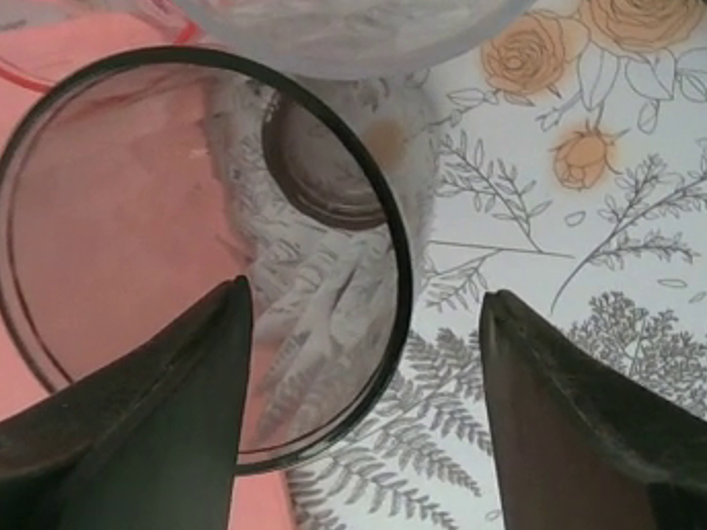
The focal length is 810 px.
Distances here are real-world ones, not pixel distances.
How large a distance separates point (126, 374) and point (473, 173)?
0.618ft

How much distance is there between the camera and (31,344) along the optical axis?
16.3 centimetres

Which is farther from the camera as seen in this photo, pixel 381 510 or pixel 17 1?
pixel 381 510

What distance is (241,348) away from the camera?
13.9 cm

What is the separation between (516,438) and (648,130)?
171mm

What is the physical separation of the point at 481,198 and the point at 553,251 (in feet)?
0.100

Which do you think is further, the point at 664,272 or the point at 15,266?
the point at 664,272

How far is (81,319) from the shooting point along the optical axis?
17.7 centimetres

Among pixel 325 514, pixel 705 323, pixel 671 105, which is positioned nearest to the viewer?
pixel 671 105

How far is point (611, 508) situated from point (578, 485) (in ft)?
0.036

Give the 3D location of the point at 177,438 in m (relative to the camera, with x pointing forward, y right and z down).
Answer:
(0.097, -0.020, 0.020)

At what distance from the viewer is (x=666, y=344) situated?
27.6cm

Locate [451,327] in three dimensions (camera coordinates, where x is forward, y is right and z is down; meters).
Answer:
(0.291, 0.035, 0.022)

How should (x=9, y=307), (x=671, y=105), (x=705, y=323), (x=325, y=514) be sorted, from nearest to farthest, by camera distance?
1. (x=9, y=307)
2. (x=671, y=105)
3. (x=705, y=323)
4. (x=325, y=514)

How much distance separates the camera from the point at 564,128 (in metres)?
0.259

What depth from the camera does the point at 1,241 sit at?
6.25 inches

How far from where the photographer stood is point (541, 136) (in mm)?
262

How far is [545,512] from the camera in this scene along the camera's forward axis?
0.311 ft

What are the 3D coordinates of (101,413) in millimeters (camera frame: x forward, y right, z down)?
(89, -27, 16)

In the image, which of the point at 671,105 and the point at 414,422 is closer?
the point at 671,105

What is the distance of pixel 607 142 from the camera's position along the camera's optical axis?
258 millimetres

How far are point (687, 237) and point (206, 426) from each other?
7.90 inches

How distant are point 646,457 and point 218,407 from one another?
0.065 metres
